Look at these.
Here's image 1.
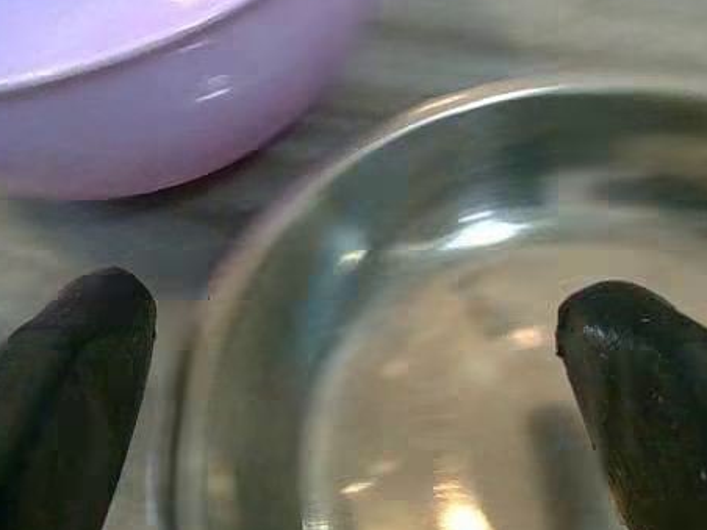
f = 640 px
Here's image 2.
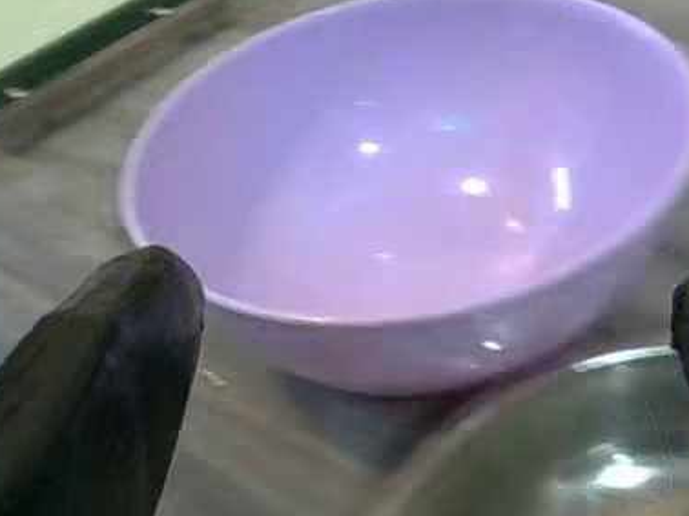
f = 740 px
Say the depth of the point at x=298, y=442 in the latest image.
That's 188 millimetres.
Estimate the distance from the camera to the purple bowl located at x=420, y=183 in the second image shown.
Roughly 230 millimetres.
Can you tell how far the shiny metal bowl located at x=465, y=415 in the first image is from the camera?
117 millimetres from the camera.
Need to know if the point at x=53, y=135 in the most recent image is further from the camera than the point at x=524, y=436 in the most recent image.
Yes.
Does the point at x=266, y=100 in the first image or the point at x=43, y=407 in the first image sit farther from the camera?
The point at x=266, y=100 in the first image is more distant.
